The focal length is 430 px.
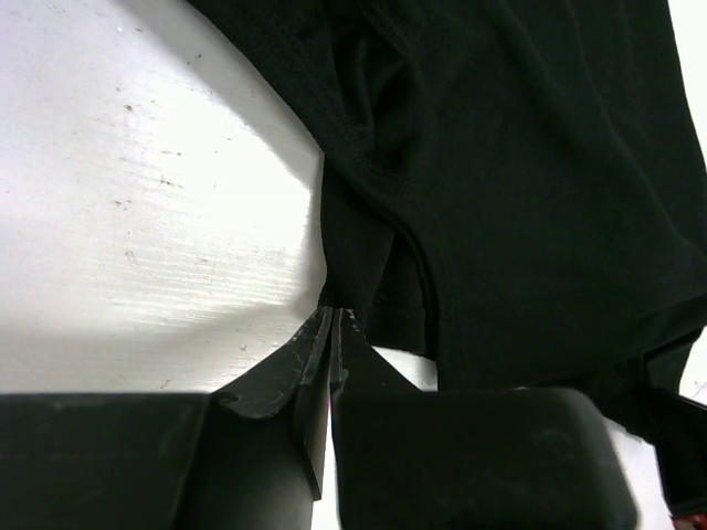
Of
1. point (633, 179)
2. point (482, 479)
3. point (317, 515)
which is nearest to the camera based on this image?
point (482, 479)

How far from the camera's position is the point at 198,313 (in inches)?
6.01

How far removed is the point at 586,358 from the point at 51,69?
0.285 meters

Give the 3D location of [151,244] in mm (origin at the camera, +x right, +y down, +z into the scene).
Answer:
(-64, -9, 142)

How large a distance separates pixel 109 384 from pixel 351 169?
0.114m

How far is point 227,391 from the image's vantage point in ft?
0.256

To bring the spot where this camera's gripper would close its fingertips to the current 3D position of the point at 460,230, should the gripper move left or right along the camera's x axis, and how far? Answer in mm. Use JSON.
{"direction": "right", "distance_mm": 58}

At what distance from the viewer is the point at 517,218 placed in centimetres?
21.9

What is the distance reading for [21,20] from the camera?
0.119 m

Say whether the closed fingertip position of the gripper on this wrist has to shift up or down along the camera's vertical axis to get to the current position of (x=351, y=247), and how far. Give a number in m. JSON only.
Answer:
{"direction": "up", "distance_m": 0.026}

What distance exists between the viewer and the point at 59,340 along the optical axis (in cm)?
13.2

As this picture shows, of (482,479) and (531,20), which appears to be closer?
(482,479)

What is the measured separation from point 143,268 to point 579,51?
23.8 centimetres

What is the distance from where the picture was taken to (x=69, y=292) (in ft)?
0.433

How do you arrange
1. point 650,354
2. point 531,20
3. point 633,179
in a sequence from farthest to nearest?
point 650,354 > point 633,179 > point 531,20

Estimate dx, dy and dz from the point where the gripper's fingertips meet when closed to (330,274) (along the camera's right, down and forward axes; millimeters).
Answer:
(-1, -15, 24)

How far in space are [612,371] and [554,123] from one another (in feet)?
0.538

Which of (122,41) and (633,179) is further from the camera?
(633,179)

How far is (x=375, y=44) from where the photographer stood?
16.7cm

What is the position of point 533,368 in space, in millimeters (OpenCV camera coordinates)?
(102, 53, 233)

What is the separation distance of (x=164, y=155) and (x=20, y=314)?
0.065 meters

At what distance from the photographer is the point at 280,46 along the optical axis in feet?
0.485

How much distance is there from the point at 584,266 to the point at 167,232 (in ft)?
0.735

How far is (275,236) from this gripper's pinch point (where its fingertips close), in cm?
3.9

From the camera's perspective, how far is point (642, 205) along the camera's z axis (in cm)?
26.2

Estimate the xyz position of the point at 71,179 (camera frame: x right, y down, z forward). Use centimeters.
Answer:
(-8.3, -2.8, 12.9)

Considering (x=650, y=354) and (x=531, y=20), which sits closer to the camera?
(x=531, y=20)
